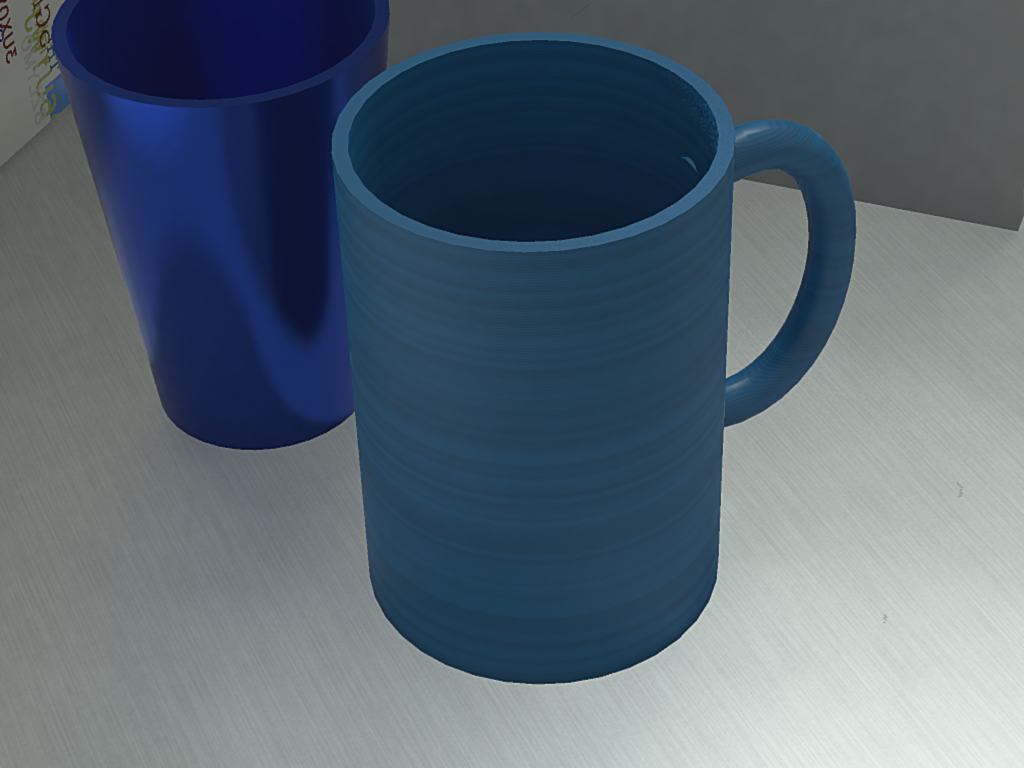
the cup at (226, 196) distance from the mug at (557, 351): 9.4 cm
distance between the point at (697, 394) and the point at (899, 495): 8.7 cm
camera range to the cup at (226, 196): 47.0 cm
the mug at (557, 351) distance from lens: 41.1 cm
measured depth of the point at (697, 394): 43.7 cm
the point at (899, 495) camera depth: 50.5 cm
the point at (67, 585) distance from viewpoint: 49.0 cm
